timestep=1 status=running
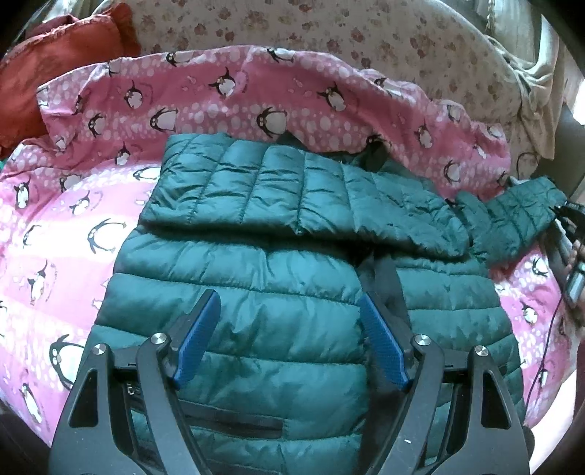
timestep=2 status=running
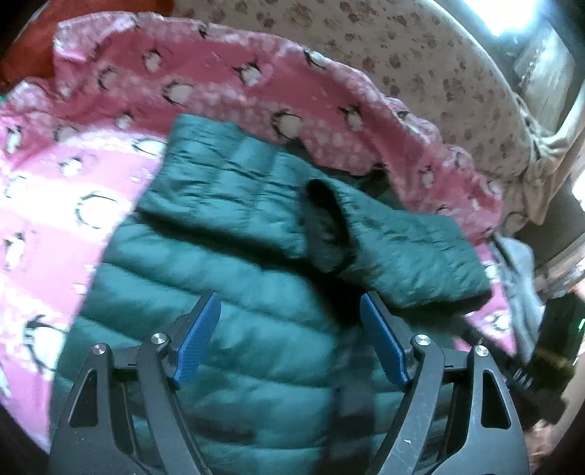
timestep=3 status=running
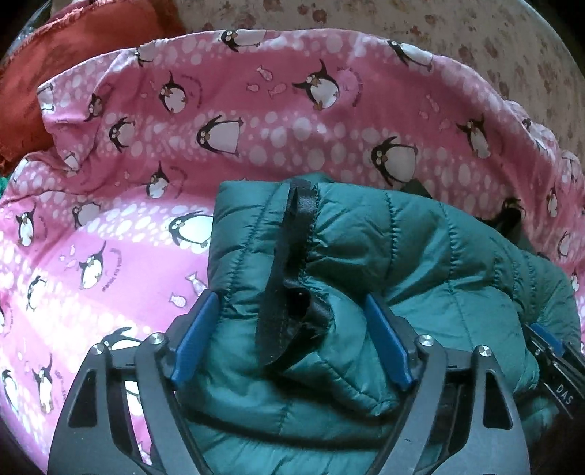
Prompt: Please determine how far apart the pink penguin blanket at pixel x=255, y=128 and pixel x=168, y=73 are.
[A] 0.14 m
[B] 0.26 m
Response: [A]

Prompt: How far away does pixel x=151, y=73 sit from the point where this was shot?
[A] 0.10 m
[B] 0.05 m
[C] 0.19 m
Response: [C]

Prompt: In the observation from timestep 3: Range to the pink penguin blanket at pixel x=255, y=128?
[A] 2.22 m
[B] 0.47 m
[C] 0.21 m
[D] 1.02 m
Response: [C]

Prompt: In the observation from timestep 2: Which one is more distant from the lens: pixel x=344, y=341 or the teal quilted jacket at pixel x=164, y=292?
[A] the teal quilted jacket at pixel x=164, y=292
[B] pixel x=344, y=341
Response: [B]

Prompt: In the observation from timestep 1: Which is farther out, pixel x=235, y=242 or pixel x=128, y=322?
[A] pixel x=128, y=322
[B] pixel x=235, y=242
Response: [B]

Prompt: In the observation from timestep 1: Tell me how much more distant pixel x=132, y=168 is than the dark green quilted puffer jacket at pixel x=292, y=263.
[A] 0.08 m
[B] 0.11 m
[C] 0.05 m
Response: [B]

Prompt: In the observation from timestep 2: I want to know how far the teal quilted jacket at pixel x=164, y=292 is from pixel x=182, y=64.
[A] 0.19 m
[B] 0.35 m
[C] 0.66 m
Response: [B]

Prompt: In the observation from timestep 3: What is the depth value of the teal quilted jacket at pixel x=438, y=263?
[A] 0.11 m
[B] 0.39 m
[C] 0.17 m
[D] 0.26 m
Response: [A]

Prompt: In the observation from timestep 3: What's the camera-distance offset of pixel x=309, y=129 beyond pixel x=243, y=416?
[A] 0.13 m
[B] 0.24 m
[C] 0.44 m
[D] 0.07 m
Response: [A]

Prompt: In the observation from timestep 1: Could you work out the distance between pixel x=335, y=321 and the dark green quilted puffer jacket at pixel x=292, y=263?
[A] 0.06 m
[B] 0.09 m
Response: [A]

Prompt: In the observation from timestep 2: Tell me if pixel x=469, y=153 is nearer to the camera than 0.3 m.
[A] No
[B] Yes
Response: [A]

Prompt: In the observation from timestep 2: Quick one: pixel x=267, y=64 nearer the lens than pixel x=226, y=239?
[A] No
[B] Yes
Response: [A]

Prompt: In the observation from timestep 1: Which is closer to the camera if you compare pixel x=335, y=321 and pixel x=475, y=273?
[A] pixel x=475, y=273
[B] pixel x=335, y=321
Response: [B]

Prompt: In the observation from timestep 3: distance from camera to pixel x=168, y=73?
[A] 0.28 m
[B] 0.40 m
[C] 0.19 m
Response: [C]

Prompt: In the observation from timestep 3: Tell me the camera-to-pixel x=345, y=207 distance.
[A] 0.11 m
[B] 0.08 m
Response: [A]

